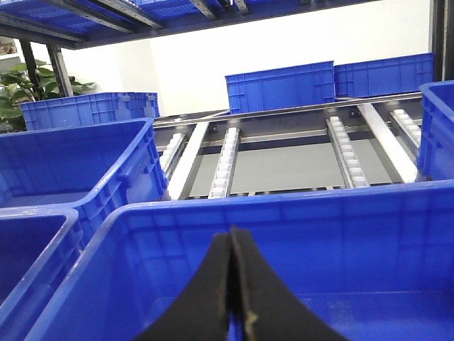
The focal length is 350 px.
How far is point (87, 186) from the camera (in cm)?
84.8
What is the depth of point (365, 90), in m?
1.708
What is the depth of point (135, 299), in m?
0.465
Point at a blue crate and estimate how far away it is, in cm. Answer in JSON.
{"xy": [300, 85], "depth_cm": 141.8}
